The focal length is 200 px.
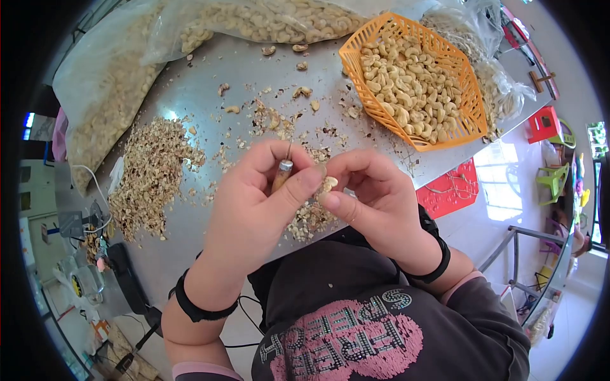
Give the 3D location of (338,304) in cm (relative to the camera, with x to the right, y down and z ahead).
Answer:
(2.8, 13.2, 22.7)

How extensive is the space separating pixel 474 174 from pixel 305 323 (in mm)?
651

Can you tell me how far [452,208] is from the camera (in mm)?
499

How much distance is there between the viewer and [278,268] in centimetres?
34.6

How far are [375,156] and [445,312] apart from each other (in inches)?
7.41

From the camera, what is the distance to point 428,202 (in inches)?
19.44

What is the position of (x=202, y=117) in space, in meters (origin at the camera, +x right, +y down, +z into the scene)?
(-0.177, -0.131, 0.244)

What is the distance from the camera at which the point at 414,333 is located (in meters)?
0.145

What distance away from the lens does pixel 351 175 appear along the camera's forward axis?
17.4cm

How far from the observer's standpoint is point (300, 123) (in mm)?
252

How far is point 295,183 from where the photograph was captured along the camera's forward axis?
0.133 m

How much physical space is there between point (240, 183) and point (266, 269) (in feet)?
0.959

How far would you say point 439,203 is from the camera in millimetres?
491

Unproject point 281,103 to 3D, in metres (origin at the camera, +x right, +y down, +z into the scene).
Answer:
(-0.050, -0.140, 0.250)

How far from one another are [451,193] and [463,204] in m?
0.071

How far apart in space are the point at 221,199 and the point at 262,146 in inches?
1.86

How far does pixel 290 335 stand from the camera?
0.190m
